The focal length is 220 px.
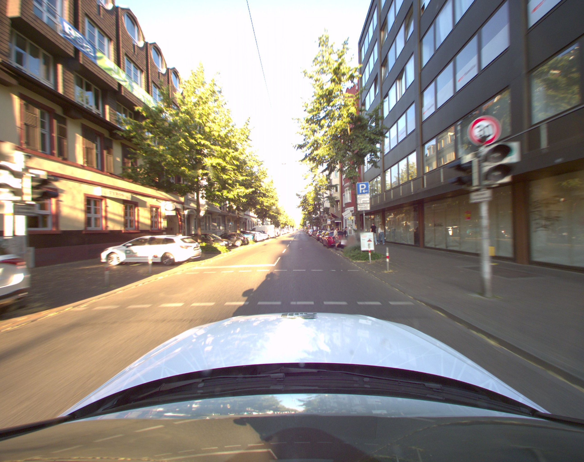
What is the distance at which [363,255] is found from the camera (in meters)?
10.7

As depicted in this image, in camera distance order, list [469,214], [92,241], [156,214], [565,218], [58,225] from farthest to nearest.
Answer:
[156,214]
[92,241]
[58,225]
[469,214]
[565,218]

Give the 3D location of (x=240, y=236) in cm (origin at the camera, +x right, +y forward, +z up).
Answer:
(-593, 2314, -66)

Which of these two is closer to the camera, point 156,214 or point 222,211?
point 156,214

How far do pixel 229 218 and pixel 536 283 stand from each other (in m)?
37.3

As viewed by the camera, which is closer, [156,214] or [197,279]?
[197,279]

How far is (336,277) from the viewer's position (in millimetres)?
7178

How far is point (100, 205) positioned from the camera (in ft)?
45.0

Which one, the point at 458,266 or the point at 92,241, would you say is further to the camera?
the point at 92,241

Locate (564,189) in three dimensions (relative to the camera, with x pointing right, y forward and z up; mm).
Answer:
(7650, 6216, 1126)

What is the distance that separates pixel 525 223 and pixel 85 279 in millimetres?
14893

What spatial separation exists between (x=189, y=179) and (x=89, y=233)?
250 inches

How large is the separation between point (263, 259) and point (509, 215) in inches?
412

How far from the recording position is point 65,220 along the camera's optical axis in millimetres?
11496

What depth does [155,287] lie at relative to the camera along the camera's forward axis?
629 centimetres

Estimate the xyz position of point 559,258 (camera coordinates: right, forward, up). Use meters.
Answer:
(7.69, 6.39, -0.83)

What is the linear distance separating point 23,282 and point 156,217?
16.8 metres

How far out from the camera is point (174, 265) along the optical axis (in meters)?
10.5

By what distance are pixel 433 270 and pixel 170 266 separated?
1101 cm

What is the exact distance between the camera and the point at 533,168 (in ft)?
18.7

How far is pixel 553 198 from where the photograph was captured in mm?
6522

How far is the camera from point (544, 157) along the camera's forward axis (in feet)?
18.1

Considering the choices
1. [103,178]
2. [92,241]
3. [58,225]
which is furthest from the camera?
[103,178]
